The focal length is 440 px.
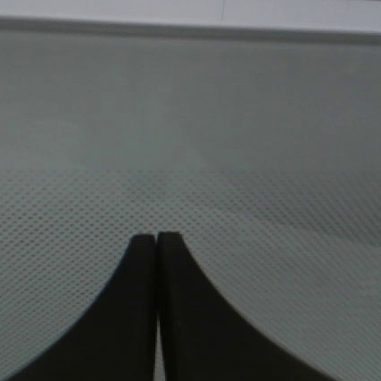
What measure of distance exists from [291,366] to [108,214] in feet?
0.516

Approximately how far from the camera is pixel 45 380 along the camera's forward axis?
0.061 meters

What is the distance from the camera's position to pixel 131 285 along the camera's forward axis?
0.298ft

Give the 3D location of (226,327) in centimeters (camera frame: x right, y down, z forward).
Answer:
(0.6, 2.3, 7.8)

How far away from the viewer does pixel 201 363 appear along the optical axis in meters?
0.066

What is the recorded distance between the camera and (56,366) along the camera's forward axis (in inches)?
2.56

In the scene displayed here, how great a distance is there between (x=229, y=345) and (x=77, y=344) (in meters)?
0.024

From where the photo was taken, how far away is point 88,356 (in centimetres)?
6.7

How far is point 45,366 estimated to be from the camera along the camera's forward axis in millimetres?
65

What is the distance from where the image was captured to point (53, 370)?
63 millimetres

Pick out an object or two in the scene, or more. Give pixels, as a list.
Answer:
- dotted door panel [158,130]

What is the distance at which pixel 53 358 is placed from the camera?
0.068m

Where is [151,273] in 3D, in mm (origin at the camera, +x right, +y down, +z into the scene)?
(-9, 18, 98)
